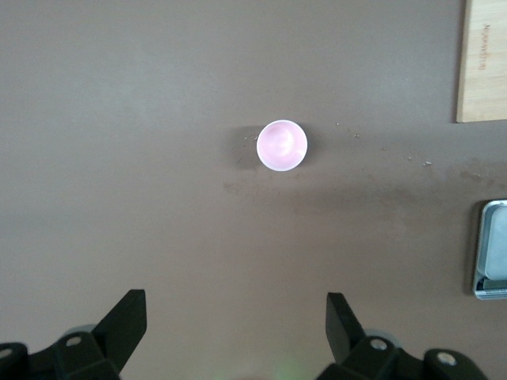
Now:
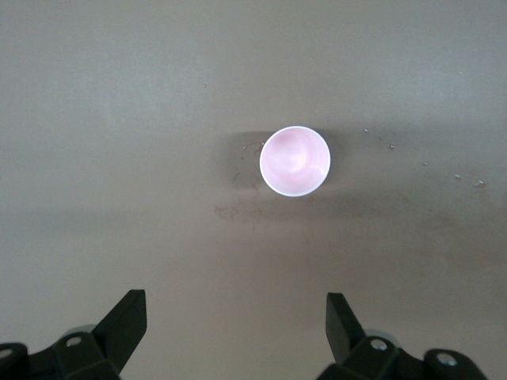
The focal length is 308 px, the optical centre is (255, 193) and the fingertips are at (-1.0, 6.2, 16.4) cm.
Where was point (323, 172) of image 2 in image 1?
[303, 153]
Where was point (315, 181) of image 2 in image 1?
[298, 160]
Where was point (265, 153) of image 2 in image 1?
[261, 140]
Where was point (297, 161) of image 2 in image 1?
[285, 146]
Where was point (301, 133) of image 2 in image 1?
[287, 125]
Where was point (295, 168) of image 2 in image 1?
[284, 152]
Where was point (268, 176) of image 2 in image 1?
[264, 158]
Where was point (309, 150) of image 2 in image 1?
[293, 138]
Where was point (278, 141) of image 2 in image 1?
[270, 131]
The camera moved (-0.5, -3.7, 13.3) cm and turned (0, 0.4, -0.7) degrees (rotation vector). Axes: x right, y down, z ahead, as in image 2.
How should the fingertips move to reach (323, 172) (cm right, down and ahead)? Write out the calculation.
Match in image 1: (303, 153)
Lens distortion: small
With the camera's turn undone = (303, 153) rotated by (0, -0.4, 0.7) degrees = (301, 154)
Disparity in x = 301 - 323 = -22 px
Pixels from centre = 301 - 255 = 46 px
Depth = (focal length × move right - pixels from centre × move ahead) / disparity = (308 × (-0.5) - 46 × 13.3) / (-22) = (-154 - 611.8) / (-22) = -765.8 / (-22) = 34.8 cm
Right of the camera = (x - centre x) × depth / focal length = (323 - 255) × 34.8 / 308 = 7.7 cm
Down from the camera = (y - centre y) × depth / focal length = (172 - 193) × 34.8 / 308 = -2.4 cm
From the fingertips = (right, down, depth) - fingertips = (7.7, -2.4, 34.8) - (-1.0, 6.2, 16.4) = (8.7, -8.6, 18.4) cm
Between the fingers? no
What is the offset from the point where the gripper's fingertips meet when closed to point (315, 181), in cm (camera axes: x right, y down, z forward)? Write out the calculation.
Match in image 1: (298, 160)
Lens distortion: small
With the camera's turn undone = (298, 160) rotated by (0, -0.4, 0.7) degrees = (296, 161)
Disparity in y = 161 - 181 = -20 px
Pixels from centre = 161 - 193 = -32 px
Depth = (focal length × move down - pixels from centre × move ahead) / disparity = (308 × (-3.7) - (-32) × 13.3) / (-20) = (-1139.6 - (-425.6)) / (-20) = -714 / (-20) = 35.7 cm
Right of the camera = (x - centre x) × depth / focal length = (315 - 255) × 35.7 / 308 = 7.0 cm
Down from the camera = (y - centre y) × depth / focal length = (181 - 193) × 35.7 / 308 = -1.4 cm
From the fingertips = (right, down, depth) - fingertips = (7.0, -1.4, 35.7) - (-1.0, 6.2, 16.4) = (8.0, -7.6, 19.3) cm
Between the fingers? no
